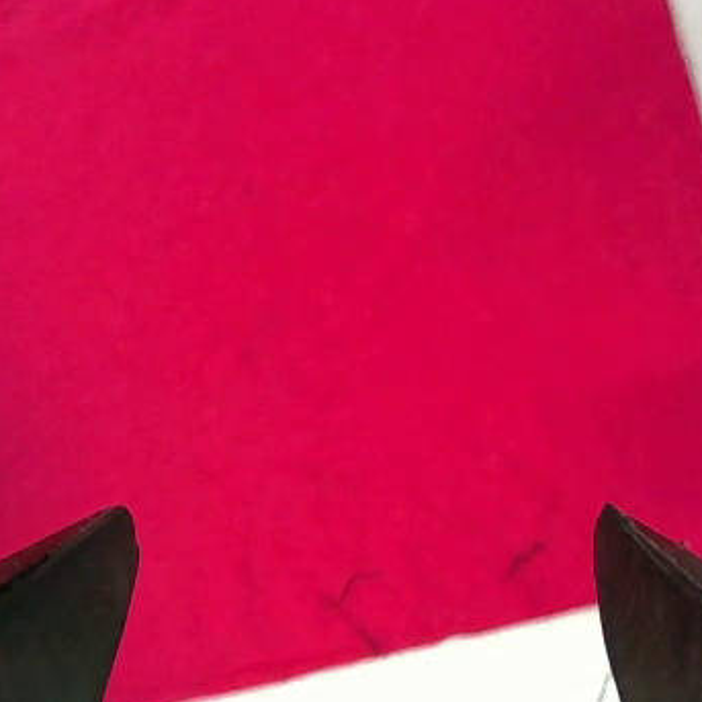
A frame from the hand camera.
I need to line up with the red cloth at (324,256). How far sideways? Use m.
I need to move sideways to line up with the red cloth at (324,256), and the move is 0.024 m left.
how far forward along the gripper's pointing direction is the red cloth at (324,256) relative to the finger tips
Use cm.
The axial distance from the jaws to the red cloth at (324,256) is 19.7 cm.
